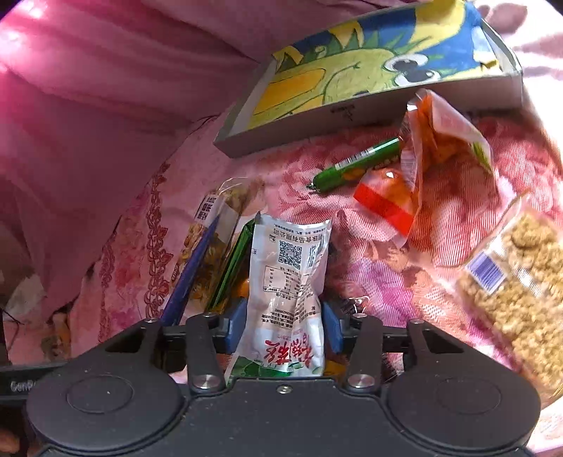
depth of the green sausage stick at (355, 165)
Measure in m. Roughly is fine. Just the number. Answer: 0.20
Please tell me the depth of the white snack packet at (287, 281) as seen from the camera. Measure in m. Roughly is fine. Just the number. Answer: 0.14
how far away is the orange packet at (433, 148) from the camera in this shot
Measure in m. Roughly is fine. Just the number. Answer: 0.15
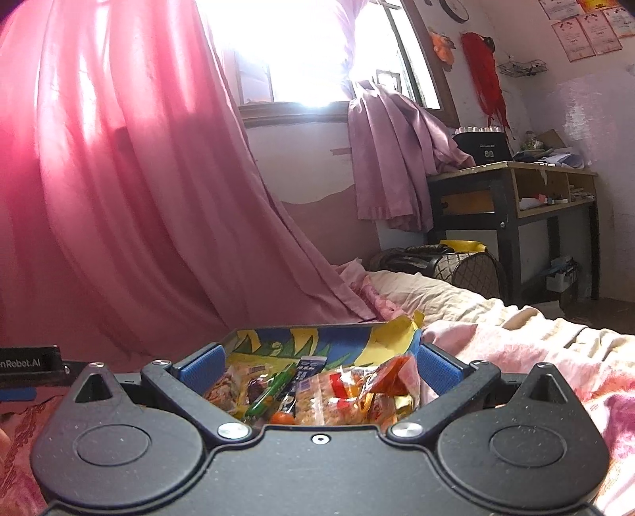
depth of the crinkly snack packets at (337, 397)
Measure in m. Roughly is fine. Just the number. Answer: 0.31
Please tell me the depth of the surface at (538, 243) as seen from the camera. Measure in m. Roughly is fine. Just the number. Answer: 1.35
how far away is the surface at (329, 175) from the camera in this shot
Measure in m. Roughly is fine. Just the number. Answer: 0.85
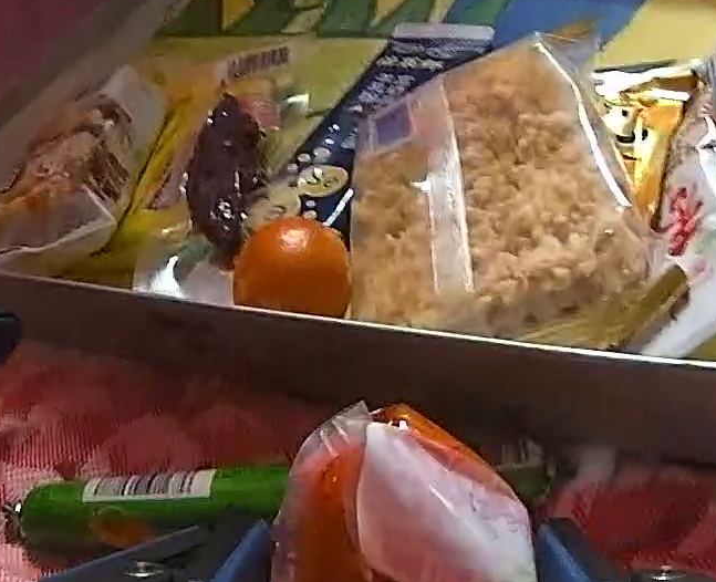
depth of the surface at (114, 247)
Measure in m. Roughly is fine. Just the number. Answer: 0.25
Please tell me the depth of the orange snack bag at (395, 552) as seen from the camera. Measure in m. Roughly is fine. Just the number. Answer: 0.12
how far away is the tangerine at (292, 270) from the camera in this shot
Measure in m. Roughly is fine. Just the number. Answer: 0.20
